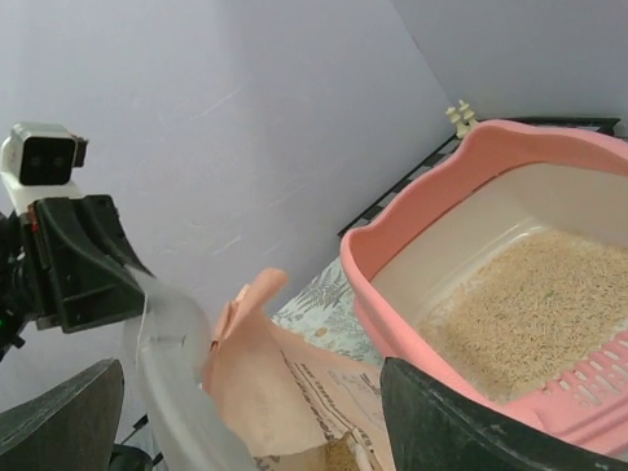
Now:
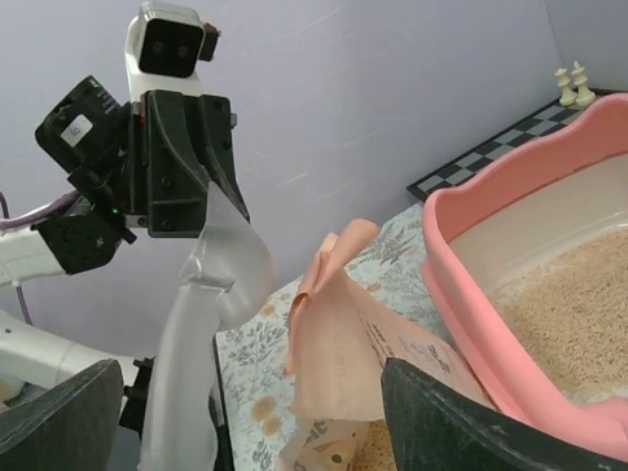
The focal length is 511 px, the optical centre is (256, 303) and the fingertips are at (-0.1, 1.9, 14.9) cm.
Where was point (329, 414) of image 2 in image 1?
[259, 452]
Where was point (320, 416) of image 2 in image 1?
[254, 454]
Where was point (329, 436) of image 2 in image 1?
out of view
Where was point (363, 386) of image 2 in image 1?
[288, 421]
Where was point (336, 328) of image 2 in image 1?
[254, 370]
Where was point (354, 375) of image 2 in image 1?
[278, 412]
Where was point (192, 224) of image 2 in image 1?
[110, 310]
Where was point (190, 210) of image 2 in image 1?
[105, 297]
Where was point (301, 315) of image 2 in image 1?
[215, 362]
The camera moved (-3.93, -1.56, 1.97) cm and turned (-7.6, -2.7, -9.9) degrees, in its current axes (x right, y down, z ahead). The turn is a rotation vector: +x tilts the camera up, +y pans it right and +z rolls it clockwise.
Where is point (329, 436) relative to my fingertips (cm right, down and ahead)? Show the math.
Same point in image 1: out of view, so can't triangulate
Depth by eye ≈ 39.5 cm
Right of the camera = (x - centre x) · depth / focal length = (329 - 256) · 39.5 / 511 = 5.6 cm
Down from the camera = (y - centre y) · depth / focal length = (436 - 303) · 39.5 / 511 = 10.3 cm
From the fingertips = (right, down, depth) - fingertips = (5.6, 10.3, 39.5) - (-0.1, 1.9, 14.9) = (5.7, 8.4, 24.6) cm
Is that point where the fingertips would close? no
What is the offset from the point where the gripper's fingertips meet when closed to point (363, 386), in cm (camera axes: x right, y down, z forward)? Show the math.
Same point in image 1: (288, 421)
Lens distortion: small
With the camera's turn undone = (288, 421) rotated by (7.6, 2.7, 9.9) degrees = (297, 358)
Parallax in x = 297 - 363 = -66 px
Pixels from centre = 297 - 256 = 41 px
Depth = (focal length · move right - pixels from centre · move ahead) / parallax = (511 · (-3.93) - 41 · 1.97) / (-66) = (-2008.23 - 80.77) / (-66) = -2089 / (-66) = 31.7 cm
Right of the camera = (x - centre x) · depth / focal length = (363 - 256) · 31.7 / 511 = 6.6 cm
Down from the camera = (y - centre y) · depth / focal length = (386 - 303) · 31.7 / 511 = 5.1 cm
From the fingertips = (right, down, depth) - fingertips = (6.6, 5.1, 31.7) - (-0.1, 1.9, 14.9) = (6.7, 3.2, 16.8) cm
Is that point where the fingertips would close? no
